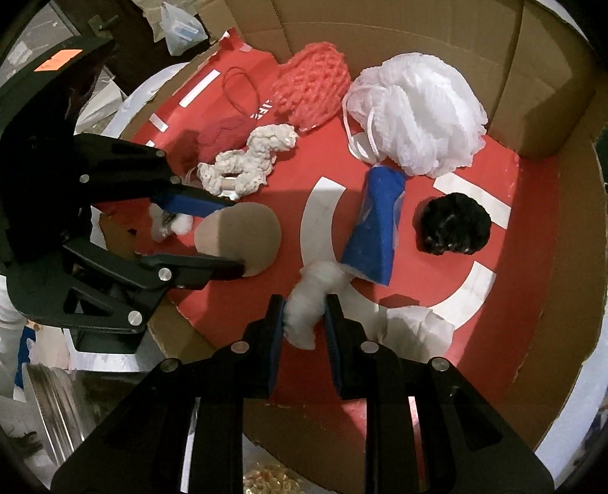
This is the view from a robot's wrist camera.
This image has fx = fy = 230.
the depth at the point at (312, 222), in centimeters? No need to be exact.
Around 15 cm.
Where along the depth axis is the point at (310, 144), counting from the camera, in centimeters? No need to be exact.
Approximately 17 cm.
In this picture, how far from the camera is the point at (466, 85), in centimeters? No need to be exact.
I'd estimate 9 cm.
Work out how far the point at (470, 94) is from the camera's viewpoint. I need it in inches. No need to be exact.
It's about 4 in away.
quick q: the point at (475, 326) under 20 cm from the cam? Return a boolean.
true
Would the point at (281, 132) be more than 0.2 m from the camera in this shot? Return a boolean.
false
